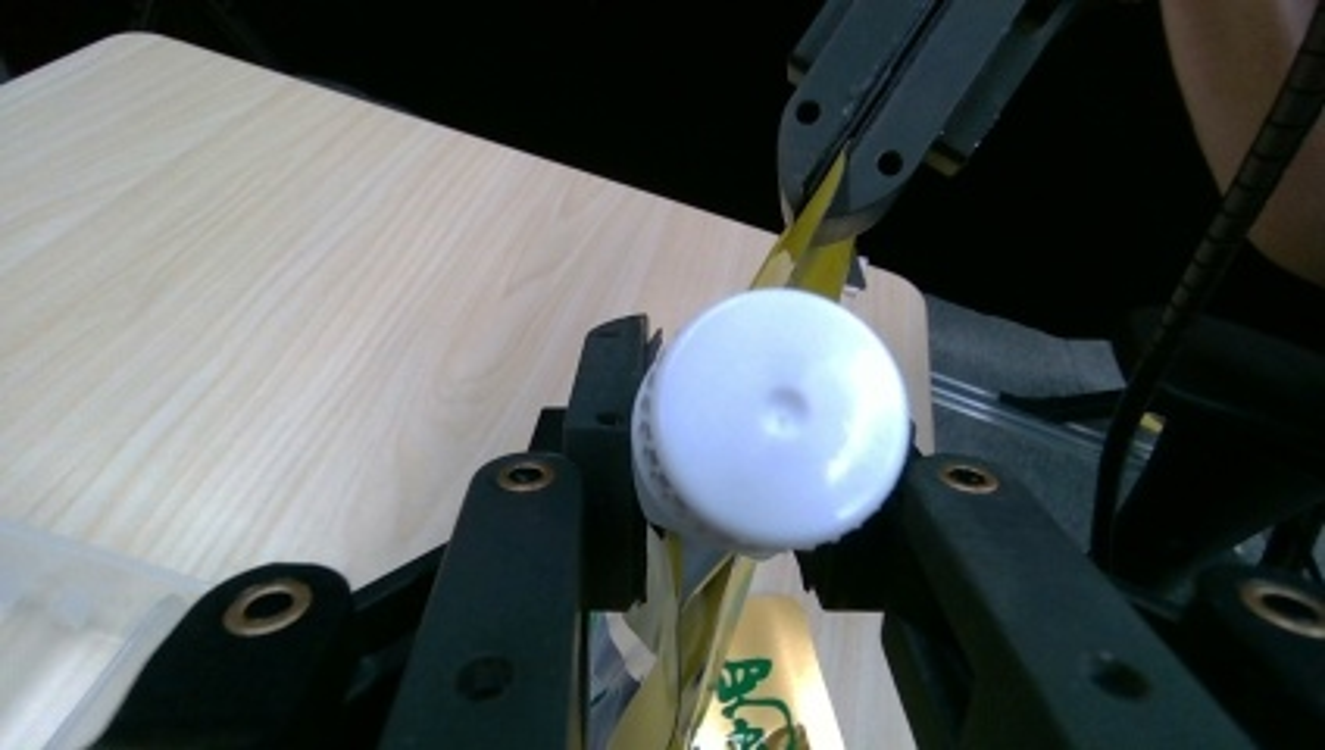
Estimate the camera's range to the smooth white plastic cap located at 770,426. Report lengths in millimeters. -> 71 mm.
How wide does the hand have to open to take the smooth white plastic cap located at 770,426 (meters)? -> 0.029 m.
